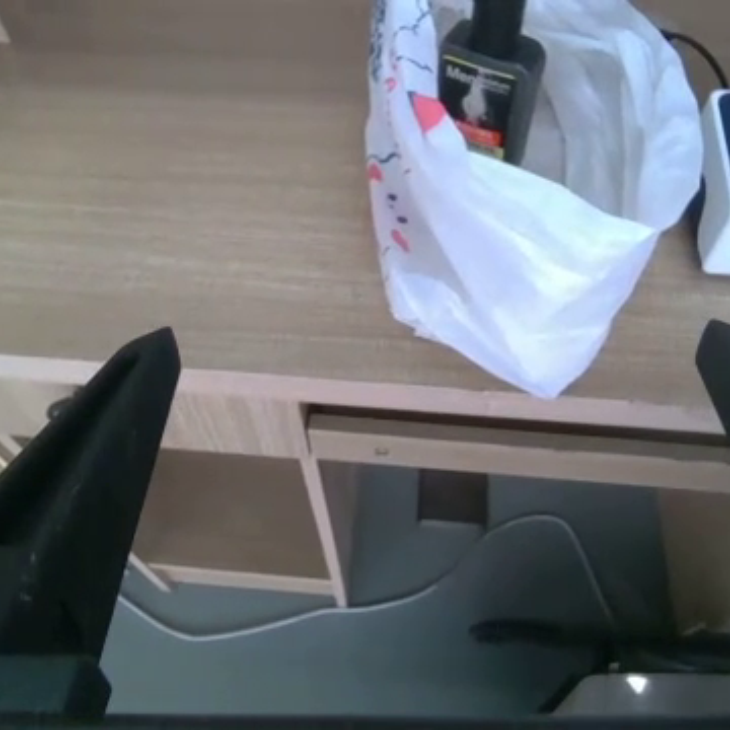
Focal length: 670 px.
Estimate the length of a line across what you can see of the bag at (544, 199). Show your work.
Actual size ≈ 17.9 cm
Edges: (372, 199), (690, 199)
Size in the image = 690 − 372 = 318 px
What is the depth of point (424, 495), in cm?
102.8
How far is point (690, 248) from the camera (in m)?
0.429
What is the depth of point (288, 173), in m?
0.467
